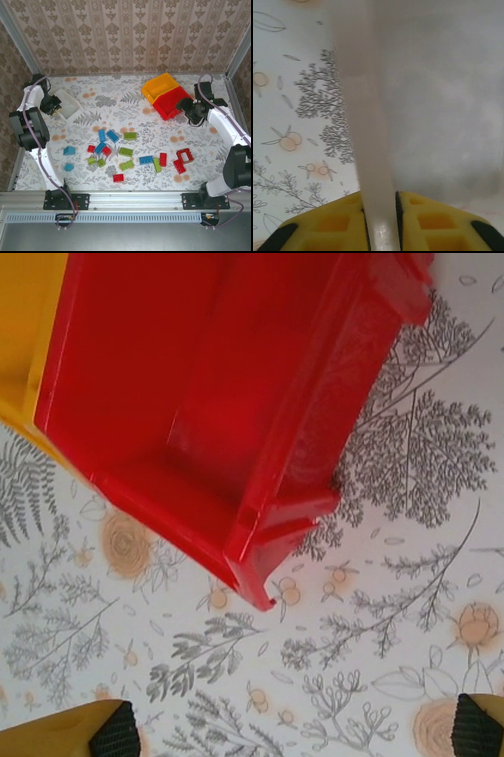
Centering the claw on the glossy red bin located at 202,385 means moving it 47 mm to the left and 41 mm up.
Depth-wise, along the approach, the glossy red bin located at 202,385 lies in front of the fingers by 195 mm.
